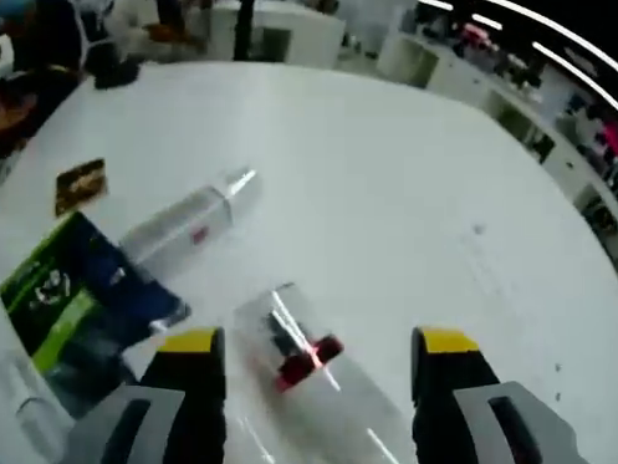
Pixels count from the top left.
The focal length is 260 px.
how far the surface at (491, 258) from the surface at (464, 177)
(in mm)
approx 149 millimetres
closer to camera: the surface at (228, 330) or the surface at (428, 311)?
Going with the surface at (228, 330).
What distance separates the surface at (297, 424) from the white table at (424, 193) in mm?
I get 273 millimetres.
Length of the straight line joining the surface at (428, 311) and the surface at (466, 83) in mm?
That's roughly 2659 millimetres.
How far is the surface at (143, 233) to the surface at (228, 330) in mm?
Roughly 86 millimetres in a straight line.
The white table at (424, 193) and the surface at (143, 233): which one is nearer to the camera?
Pretty sure it's the surface at (143, 233).
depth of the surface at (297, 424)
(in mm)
Close to 132 millimetres.
